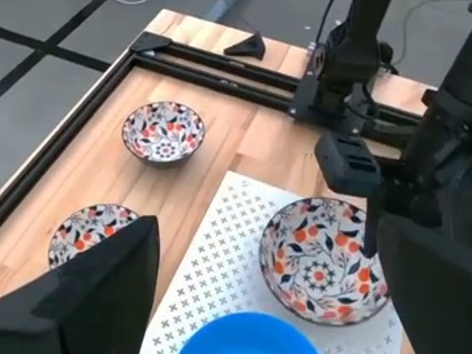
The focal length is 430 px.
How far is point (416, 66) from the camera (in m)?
2.309
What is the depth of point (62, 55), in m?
2.194
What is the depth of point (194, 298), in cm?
40.7
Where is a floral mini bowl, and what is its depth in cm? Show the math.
Location: (95, 221)
Edges: (48, 250), (123, 206)
Apparent span = √((123 − 48)² + (250 − 206)²) = 87 px
Actual span ≈ 10.3 cm
Depth = focal length × actual span ÷ apparent span = 430 × 10.3 ÷ 87 = 50.9 cm
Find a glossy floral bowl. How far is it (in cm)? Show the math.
Location: (327, 285)
Edges: (300, 201), (338, 325)
Apparent span = √((338 − 300)² + (325 − 201)²) = 130 px
Actual span ≈ 12.2 cm
Depth = focal length × actual span ÷ apparent span = 430 × 12.2 ÷ 130 = 40.4 cm
